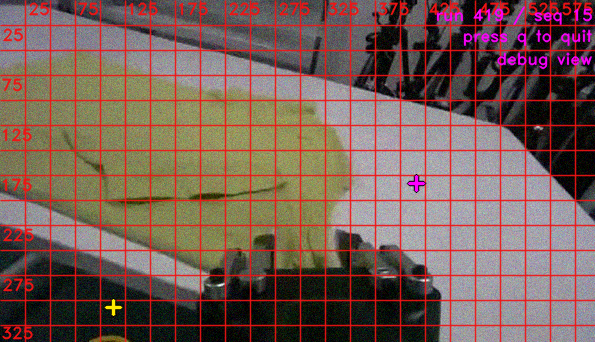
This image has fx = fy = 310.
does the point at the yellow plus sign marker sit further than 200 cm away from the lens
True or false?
False.
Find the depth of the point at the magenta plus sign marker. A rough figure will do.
That's 40 cm.
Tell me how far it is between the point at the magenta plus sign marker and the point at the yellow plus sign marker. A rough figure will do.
Somewhere around 98 cm.
